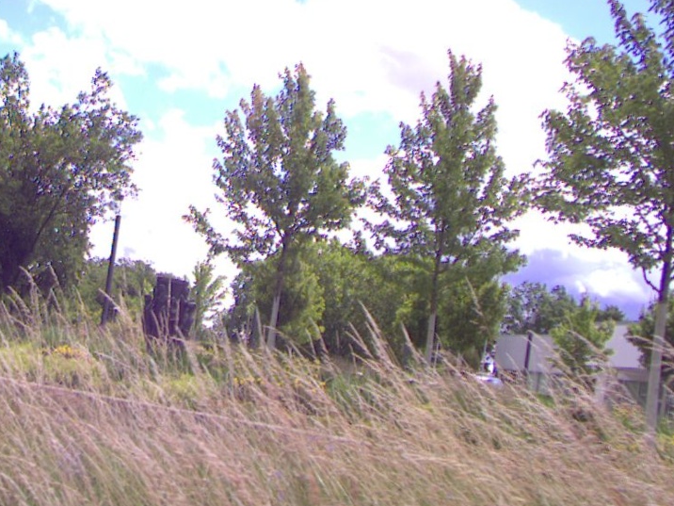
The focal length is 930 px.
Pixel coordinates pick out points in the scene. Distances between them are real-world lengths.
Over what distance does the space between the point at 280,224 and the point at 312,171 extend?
70.0 inches

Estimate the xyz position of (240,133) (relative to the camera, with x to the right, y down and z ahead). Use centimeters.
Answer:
(-199, -234, 1913)

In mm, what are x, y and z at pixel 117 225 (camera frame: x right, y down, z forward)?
(-8266, -1035, 34454)

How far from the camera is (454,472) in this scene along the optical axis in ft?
9.52

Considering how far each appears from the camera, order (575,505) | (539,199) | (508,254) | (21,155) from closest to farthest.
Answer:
(575,505), (539,199), (508,254), (21,155)

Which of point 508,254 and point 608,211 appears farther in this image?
point 508,254

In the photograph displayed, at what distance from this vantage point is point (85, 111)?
36196 millimetres

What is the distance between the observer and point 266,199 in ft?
62.4

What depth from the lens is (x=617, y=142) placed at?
41.2 feet

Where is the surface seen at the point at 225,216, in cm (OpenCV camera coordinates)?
(-238, -76, 1977)

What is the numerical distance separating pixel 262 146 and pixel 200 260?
34741 millimetres

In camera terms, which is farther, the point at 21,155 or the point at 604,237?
the point at 21,155

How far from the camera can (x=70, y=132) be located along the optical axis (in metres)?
32.2

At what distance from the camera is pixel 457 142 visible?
18708mm

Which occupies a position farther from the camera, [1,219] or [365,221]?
[1,219]

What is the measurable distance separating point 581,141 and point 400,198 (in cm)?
754

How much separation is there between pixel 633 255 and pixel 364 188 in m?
7.81

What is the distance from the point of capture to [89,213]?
33.4m

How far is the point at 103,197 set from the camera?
33687 mm

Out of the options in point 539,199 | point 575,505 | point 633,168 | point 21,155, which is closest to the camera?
point 575,505

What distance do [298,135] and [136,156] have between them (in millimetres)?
15952

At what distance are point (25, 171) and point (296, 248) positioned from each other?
1862cm

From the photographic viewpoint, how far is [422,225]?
2053 centimetres
